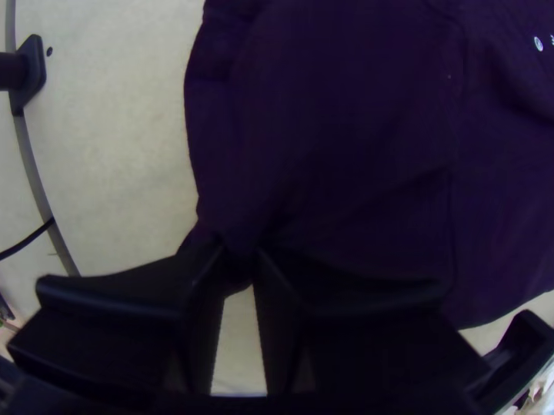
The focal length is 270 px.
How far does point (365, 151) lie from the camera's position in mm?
108

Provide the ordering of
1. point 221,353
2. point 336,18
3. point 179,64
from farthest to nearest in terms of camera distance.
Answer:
point 221,353 → point 179,64 → point 336,18

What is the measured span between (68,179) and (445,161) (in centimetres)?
21.3

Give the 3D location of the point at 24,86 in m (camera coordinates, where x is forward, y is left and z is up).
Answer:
(0.102, 0.170, 0.078)

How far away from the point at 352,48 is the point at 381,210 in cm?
7.5

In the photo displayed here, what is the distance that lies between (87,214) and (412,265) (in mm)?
194

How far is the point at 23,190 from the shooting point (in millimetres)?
134

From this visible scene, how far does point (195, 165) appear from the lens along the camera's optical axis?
0.11 m

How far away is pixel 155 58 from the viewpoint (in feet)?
0.34

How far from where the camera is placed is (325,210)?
0.391 ft

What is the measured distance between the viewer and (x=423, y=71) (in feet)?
0.31

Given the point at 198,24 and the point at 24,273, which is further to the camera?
the point at 24,273

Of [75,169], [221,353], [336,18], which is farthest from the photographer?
[221,353]

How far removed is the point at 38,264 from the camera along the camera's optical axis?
15.9 centimetres

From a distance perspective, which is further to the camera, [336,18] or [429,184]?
[429,184]

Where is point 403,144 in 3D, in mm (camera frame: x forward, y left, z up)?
(108, -58, 26)

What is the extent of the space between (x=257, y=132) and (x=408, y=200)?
0.08 m

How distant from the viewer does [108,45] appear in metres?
0.10

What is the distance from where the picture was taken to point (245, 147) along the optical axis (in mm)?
103

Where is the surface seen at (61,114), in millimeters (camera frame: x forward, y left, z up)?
(114, 131, 54)

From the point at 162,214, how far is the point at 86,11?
0.13 m

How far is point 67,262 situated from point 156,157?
4.88 inches

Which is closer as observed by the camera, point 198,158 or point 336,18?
point 336,18
